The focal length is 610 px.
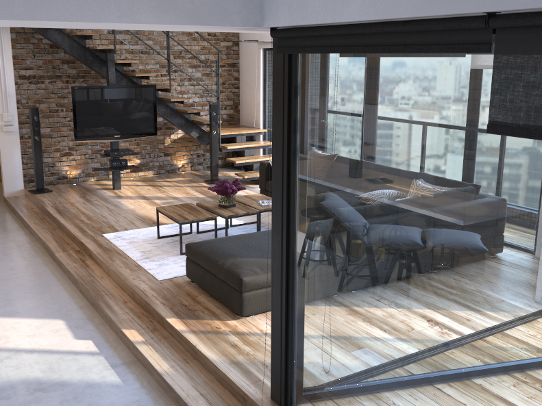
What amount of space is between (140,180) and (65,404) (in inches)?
238

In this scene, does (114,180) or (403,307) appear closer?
(403,307)

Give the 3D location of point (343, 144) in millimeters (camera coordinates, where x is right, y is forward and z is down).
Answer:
(325, 2724, -261)

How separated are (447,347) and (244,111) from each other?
27.8 ft

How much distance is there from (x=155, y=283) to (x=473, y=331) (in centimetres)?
348

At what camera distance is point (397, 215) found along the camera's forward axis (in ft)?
8.15

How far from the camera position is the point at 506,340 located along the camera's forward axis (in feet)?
6.92

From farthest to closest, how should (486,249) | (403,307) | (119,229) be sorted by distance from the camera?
(119,229) → (403,307) → (486,249)

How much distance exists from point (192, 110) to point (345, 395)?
6809mm

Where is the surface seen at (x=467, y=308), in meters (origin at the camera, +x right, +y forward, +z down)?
(0.72, 2.24, 0.39)

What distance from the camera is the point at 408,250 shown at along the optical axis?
8.06 ft

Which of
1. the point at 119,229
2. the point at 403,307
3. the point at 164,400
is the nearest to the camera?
the point at 403,307

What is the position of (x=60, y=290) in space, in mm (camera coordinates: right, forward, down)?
(-1948, 5600, 812)

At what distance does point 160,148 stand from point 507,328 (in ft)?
27.5

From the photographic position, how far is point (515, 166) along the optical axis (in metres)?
1.99

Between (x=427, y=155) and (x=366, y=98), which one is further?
(x=366, y=98)

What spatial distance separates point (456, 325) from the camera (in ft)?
7.52

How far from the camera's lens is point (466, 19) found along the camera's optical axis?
192 cm

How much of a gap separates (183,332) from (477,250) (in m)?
2.65

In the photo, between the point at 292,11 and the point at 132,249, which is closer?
the point at 292,11

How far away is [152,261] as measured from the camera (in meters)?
5.79

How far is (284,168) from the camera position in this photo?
10.2 feet

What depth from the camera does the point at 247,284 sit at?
4.45 m
